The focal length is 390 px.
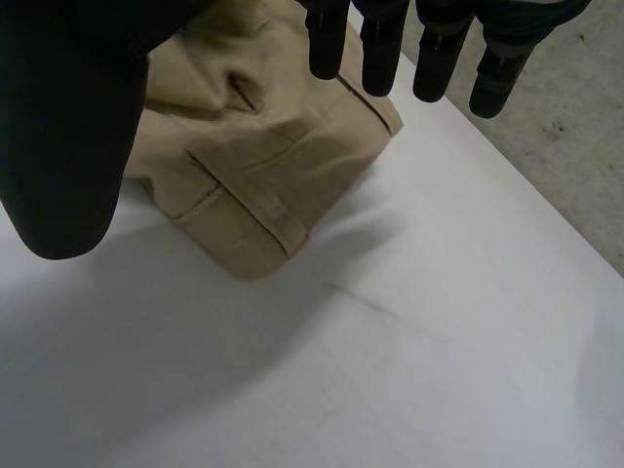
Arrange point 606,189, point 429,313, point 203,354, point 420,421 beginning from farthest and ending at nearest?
1. point 606,189
2. point 429,313
3. point 420,421
4. point 203,354

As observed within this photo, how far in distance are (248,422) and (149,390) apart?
3.4 centimetres

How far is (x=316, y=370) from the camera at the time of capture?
0.151 meters

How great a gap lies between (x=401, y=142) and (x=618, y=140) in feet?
1.185

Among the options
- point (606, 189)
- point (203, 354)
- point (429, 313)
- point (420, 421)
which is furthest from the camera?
point (606, 189)

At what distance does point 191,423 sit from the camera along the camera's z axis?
11.9 centimetres

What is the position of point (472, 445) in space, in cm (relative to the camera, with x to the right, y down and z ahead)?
(7.3, 9.6, 17.1)

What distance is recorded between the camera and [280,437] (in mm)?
129

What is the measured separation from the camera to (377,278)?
20.7 cm

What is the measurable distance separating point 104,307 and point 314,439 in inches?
3.33

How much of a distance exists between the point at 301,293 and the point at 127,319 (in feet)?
0.238

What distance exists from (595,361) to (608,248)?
0.329 metres

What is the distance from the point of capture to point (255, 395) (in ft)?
0.437

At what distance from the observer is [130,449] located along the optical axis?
108 millimetres

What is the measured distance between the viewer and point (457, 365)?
198 mm

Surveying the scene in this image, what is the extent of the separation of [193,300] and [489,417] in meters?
0.155

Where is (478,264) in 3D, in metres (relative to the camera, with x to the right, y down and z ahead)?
(0.124, 0.025, 0.281)

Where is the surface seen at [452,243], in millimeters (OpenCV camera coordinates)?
(105, 9, 280)

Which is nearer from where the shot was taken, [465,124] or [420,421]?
[420,421]

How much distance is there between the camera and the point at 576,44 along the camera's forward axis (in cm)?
50.6

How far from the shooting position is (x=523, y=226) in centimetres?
40.3

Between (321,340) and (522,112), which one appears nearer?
(321,340)
